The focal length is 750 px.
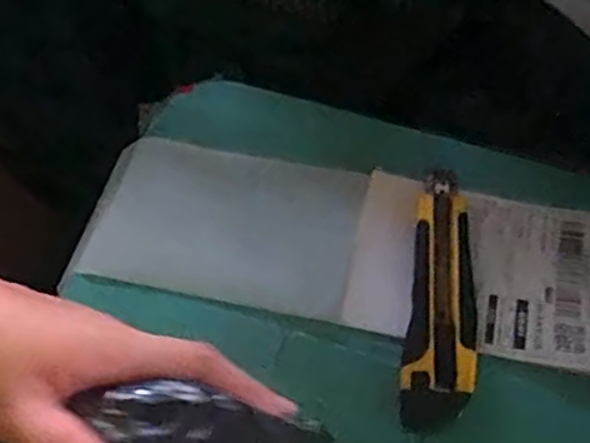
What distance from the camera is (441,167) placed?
19.15 inches

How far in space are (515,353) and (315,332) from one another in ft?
0.376

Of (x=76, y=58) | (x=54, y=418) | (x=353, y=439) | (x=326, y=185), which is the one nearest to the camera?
(x=54, y=418)

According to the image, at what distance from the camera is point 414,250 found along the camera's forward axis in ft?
1.458

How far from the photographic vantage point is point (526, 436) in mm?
400

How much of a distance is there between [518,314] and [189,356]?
217 mm

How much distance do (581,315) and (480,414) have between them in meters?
0.087

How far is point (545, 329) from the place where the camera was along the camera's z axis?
1.420 feet

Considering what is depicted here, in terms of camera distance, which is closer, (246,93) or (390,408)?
(390,408)

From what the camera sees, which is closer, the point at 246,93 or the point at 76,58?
the point at 246,93

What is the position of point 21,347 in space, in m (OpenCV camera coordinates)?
(-0.103, 0.047, 0.285)

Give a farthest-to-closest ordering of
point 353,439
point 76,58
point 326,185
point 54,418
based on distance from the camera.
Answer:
point 76,58, point 326,185, point 353,439, point 54,418

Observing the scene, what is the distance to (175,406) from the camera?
28.6 centimetres

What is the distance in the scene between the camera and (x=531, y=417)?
1.330 feet

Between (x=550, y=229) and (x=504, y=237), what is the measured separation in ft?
0.093

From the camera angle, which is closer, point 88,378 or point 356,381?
point 88,378

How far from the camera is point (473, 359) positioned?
0.412m

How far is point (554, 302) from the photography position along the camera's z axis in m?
0.440

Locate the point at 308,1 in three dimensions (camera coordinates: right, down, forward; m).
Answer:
(0.011, -0.191, 0.655)

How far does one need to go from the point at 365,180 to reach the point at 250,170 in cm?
7.4

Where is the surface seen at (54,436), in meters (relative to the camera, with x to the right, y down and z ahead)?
(-0.086, 0.077, 0.271)

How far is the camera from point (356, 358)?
0.426 metres

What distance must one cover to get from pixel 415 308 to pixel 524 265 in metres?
0.074
